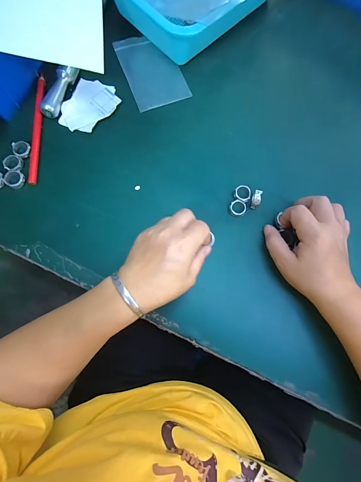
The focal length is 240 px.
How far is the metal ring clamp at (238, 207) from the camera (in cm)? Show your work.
Edge pixels: (228, 208), (246, 208)
Actual size parallel to the image plane: about 2.3 cm
Size in the image = 246 - 228 = 18 px
Distance = focal length * actual size / size in the image = 240 * 2.3 / 18 = 30.7 cm
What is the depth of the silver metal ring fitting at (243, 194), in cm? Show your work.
Edge pixels: (233, 193), (251, 193)
Actual size parallel to the image plane: about 2.3 cm
Size in the image = 251 - 233 = 18 px
Distance = focal length * actual size / size in the image = 240 * 2.3 / 18 = 30.7 cm
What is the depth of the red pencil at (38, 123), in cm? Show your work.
Edge pixels: (42, 75), (31, 184)
Actual size parallel to the image plane: about 14.6 cm
Size in the image = sqrt((42 - 31)^2 + (184 - 75)^2) = 110 px
Distance = focal length * actual size / size in the image = 240 * 14.6 / 110 = 31.9 cm
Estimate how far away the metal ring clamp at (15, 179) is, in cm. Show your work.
Edge pixels: (3, 179), (25, 179)
Actual size parallel to the image plane: about 2.8 cm
Size in the image = 25 - 3 = 22 px
Distance = focal length * actual size / size in the image = 240 * 2.8 / 22 = 30.5 cm
